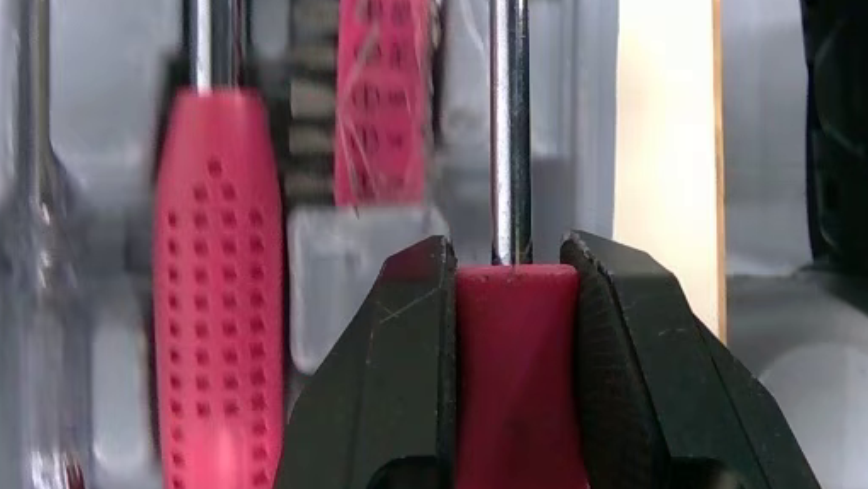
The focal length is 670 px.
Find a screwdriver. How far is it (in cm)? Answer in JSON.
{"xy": [218, 232], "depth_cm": 11.4}
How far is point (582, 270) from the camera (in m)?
0.085
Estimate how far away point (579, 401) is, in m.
0.082
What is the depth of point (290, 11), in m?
0.123
